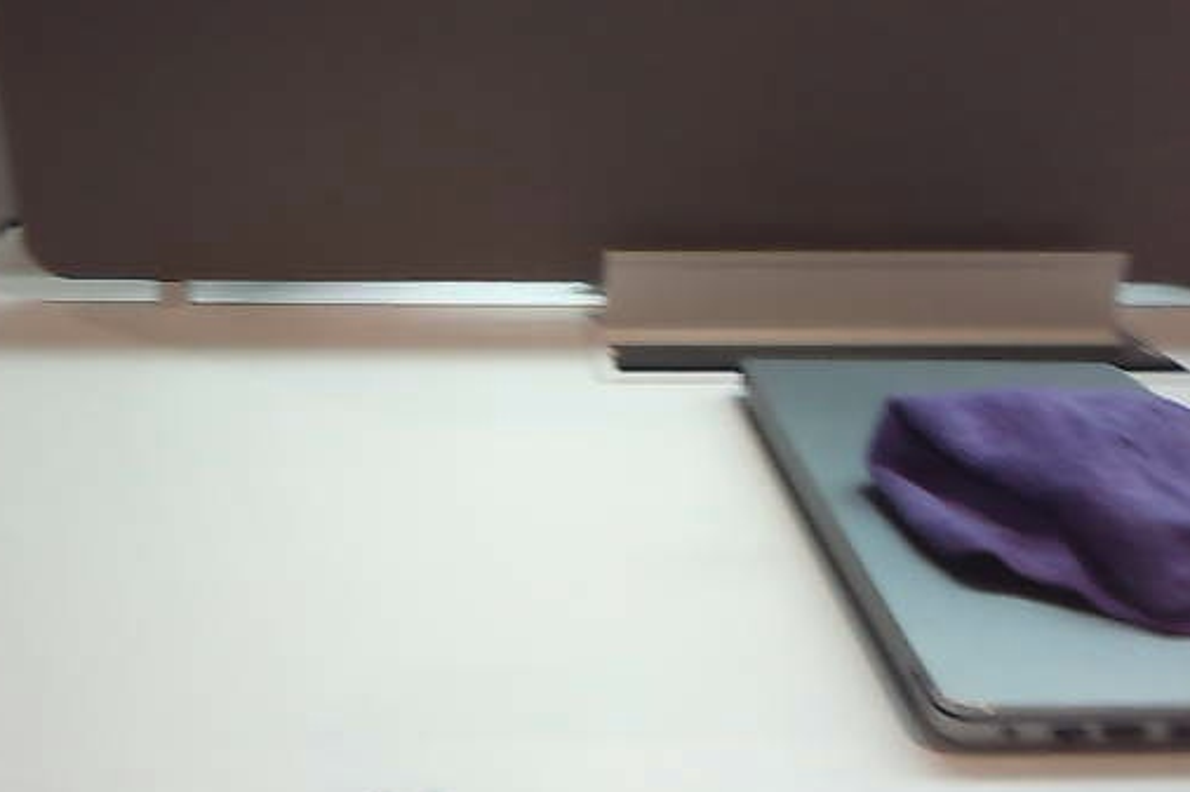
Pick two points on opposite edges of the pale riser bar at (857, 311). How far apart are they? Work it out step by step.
True size ≈ 38.0 cm
Endpoints: (603, 311), (1120, 311)
Apparent size = 1120 − 603 = 517 px
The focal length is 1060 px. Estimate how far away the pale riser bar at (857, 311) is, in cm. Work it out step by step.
Distance = focal length × true size / apparent size = 1060 × 38.0 / 517 = 77.9 cm
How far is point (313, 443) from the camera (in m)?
0.601
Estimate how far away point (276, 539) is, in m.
0.501
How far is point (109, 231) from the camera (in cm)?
81.1
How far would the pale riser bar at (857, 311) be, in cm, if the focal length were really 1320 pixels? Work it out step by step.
Distance = focal length × true size / apparent size = 1320 × 38.0 / 517 = 97.0 cm
